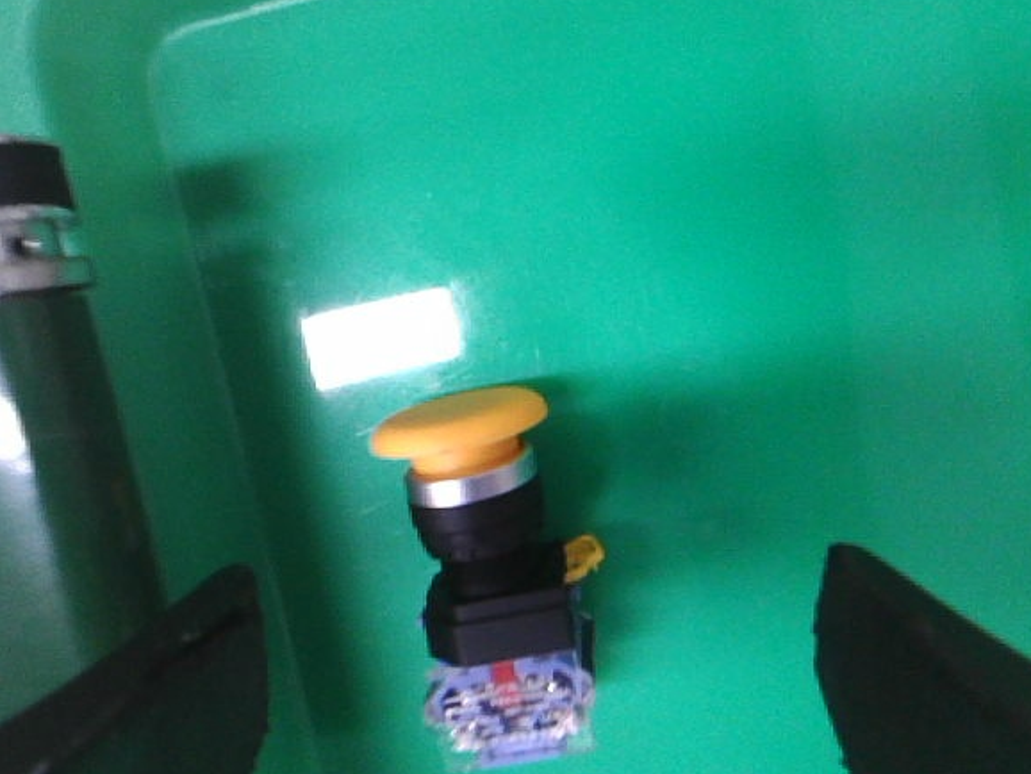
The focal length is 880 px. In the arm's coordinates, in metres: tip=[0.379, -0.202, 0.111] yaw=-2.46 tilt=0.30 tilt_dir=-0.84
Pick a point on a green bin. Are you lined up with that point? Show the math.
Green bin: at (717, 245)
Going straight down, the gripper lands at: (556, 493)
Gap right in the picture ≈ 0.039 m
Gap up in the picture ≈ 0.057 m
Picture right, in the arm's axes = (cos(yaw), sin(yaw)) = (cos(-2.46), sin(-2.46)) = (-0.777, -0.630)
Picture up, in the arm's axes = (-sin(yaw), cos(yaw)) = (0.630, -0.777)
Move = gap right × picture right + gap up × picture up = 0.039 × (-0.777, -0.630) + 0.057 × (0.630, -0.777) = (0.006, -0.069) m
Goal = tip + move = (0.379, -0.202) + (0.006, -0.069) = (0.385, -0.271) m
Length of the move = √(0.006² + (-0.069)²) = 0.069 m
Lined up (within 0.02 m)? 0.069 ≥ 0.02, so no
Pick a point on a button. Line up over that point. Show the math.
Button: at (482, 548)
Going straight down, the gripper lands at: (556, 493)
Gap right in the picture ≈ -0.016 m
Gap up in the picture ≈ -0.005 m
Picture right, in the arm's axes = (cos(yaw), sin(yaw)) = (cos(-2.46), sin(-2.46)) = (-0.777, -0.630)
Picture up, in the arm's axes = (-sin(yaw), cos(yaw)) = (0.630, -0.777)
Move = gap right × picture right + gap up × picture up = -0.016 × (-0.777, -0.630) + (-0.005) × (0.630, -0.777) = (0.009, 0.014) m
Goal = tip + move = (0.379, -0.202) + (0.009, 0.014) = (0.388, -0.188) m
Length of the move = √(0.009² + 0.014²) = 0.017 m
Lined up before moving (within 0.02 m)? 0.017 < 0.02, so yes
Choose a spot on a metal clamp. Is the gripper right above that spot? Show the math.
Metal clamp: at (32, 259)
Going straight down, the gripper lands at: (556, 493)
Gap right in the picture ≈ -0.085 m
Gap up in the picture ≈ 0.052 m
Picture right, in the arm's axes = (cos(yaw), sin(yaw)) = (cos(-2.46), sin(-2.46)) = (-0.777, -0.630)
Picture up, in the arm's axes = (-sin(yaw), cos(yaw)) = (0.630, -0.777)
Move = gap right × picture right + gap up × picture up = -0.085 × (-0.777, -0.630) + 0.052 × (0.630, -0.777) = (0.099, 0.013) m
Goal = tip + move = (0.379, -0.202) + (0.099, 0.013) = (0.478, -0.189) m
Length of the move = √(0.099² + 0.013²) = 0.100 m
Lined up (within 0.02 m)? 0.100 ≥ 0.02, so no
